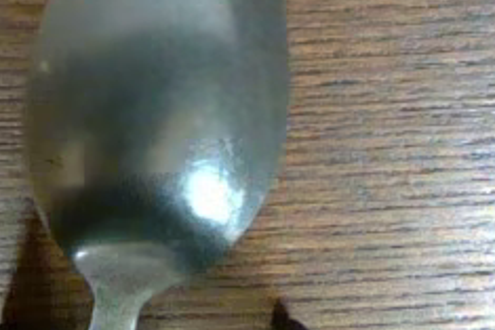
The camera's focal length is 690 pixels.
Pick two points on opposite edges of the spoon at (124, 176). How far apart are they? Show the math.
Physical span ≈ 2.9 cm
Edges: (30, 176), (272, 176)
Span in the image = 272 - 30 = 242 px
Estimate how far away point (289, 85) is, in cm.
8.1
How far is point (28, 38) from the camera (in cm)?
8.0
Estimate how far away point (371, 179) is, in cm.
8.7
